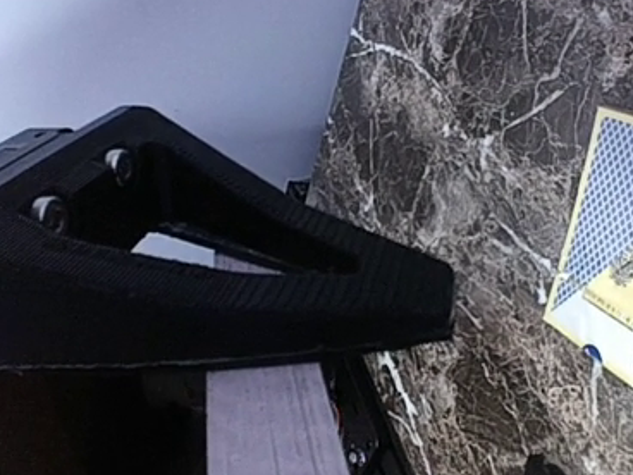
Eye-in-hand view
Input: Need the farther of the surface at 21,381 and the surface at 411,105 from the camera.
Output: The surface at 411,105
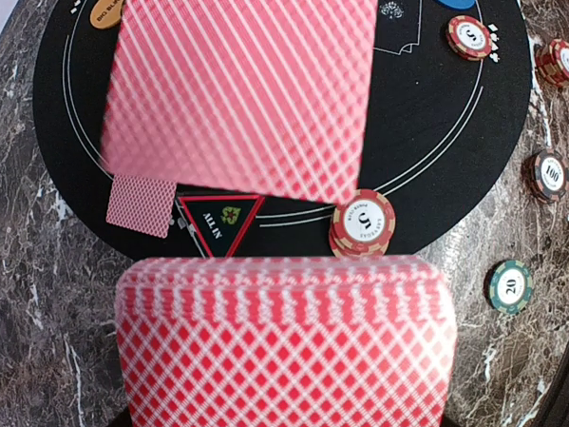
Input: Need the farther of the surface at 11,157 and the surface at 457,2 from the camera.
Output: The surface at 11,157
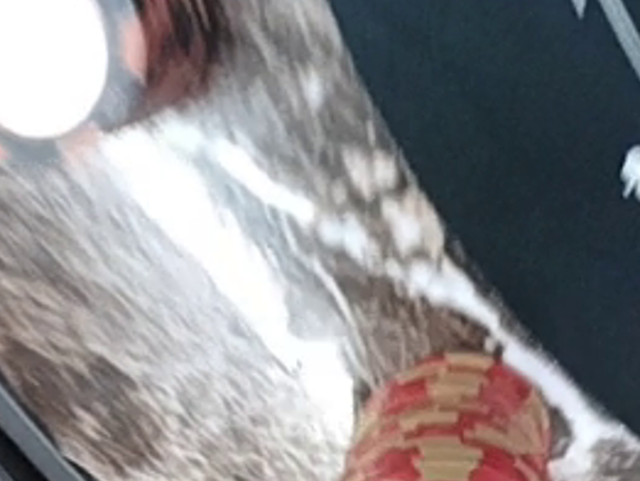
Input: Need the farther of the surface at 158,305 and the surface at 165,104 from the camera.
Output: The surface at 158,305
